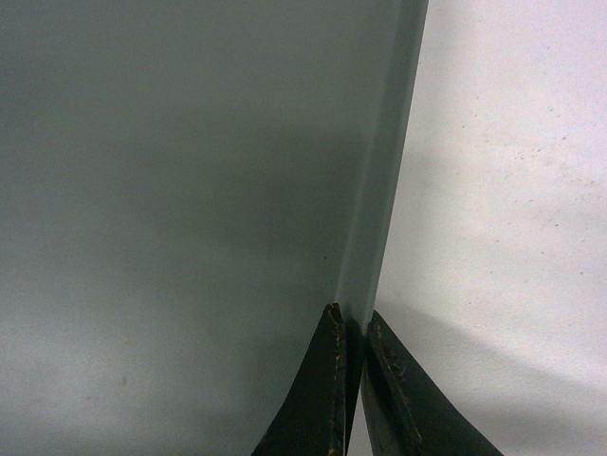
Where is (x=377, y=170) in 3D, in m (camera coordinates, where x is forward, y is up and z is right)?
(0.120, 0.020, 0.020)

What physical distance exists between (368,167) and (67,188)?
10.3cm

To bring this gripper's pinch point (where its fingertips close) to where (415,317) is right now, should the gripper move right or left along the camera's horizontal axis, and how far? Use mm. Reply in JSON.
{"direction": "right", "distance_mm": 22}

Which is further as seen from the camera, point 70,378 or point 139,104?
point 139,104

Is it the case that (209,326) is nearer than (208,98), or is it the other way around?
(209,326)

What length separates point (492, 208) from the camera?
0.121 meters

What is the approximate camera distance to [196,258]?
11.0 centimetres

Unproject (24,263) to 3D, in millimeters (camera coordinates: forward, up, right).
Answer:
(109, -8, -84)

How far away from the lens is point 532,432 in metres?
0.110

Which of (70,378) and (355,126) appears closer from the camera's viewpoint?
(70,378)

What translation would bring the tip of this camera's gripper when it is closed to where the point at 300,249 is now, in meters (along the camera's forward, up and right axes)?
(0.010, 0.019, -0.012)

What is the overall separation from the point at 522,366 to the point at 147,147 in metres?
0.138

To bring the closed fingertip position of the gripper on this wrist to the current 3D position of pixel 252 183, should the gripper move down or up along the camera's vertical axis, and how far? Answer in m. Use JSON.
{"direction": "up", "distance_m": 0.040}

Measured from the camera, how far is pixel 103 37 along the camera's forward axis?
140 millimetres

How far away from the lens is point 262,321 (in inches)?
4.18

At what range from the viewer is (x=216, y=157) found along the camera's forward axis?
0.417 ft

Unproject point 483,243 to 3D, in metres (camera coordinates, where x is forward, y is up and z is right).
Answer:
(0.118, -0.003, 0.053)

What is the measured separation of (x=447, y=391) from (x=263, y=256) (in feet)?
0.216

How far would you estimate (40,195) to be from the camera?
0.130m

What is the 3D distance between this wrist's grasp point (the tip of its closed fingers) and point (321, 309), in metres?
0.010

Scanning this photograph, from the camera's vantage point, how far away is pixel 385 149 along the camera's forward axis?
0.121m

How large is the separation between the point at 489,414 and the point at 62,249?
0.135 metres

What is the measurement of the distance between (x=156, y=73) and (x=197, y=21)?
0.97 inches

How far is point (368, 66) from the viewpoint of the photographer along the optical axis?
131mm
